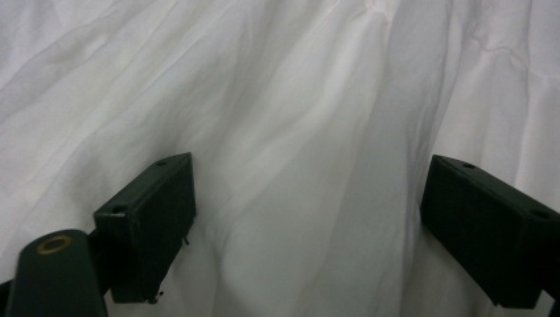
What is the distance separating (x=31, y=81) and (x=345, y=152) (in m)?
0.120

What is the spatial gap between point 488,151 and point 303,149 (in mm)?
65

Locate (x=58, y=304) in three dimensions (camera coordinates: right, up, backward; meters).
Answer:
(-0.034, -0.023, -0.044)

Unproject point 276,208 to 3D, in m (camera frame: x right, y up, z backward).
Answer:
(-0.001, -0.016, -0.092)

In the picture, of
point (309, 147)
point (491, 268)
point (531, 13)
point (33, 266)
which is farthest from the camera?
point (531, 13)

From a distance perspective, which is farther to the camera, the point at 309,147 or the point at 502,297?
the point at 309,147

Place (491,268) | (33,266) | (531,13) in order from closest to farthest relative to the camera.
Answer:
1. (33,266)
2. (491,268)
3. (531,13)

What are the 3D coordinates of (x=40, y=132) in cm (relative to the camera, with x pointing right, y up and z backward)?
(-8.5, 0.9, -10.1)

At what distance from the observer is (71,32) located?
12.2cm

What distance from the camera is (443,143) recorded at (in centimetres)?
10.4

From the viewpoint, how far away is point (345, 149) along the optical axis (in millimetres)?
99

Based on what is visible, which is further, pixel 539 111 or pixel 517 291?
pixel 539 111

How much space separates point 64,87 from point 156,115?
45 mm

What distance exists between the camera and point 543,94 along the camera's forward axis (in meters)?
0.127

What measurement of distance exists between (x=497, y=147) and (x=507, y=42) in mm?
71

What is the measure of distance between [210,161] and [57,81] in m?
0.069

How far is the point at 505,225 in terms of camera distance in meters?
0.066

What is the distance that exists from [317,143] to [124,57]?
0.289 feet

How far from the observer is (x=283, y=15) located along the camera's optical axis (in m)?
0.137

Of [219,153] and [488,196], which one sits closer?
[488,196]

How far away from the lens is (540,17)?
14.1 cm

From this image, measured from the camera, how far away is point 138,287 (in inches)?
2.60

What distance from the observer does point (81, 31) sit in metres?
0.126
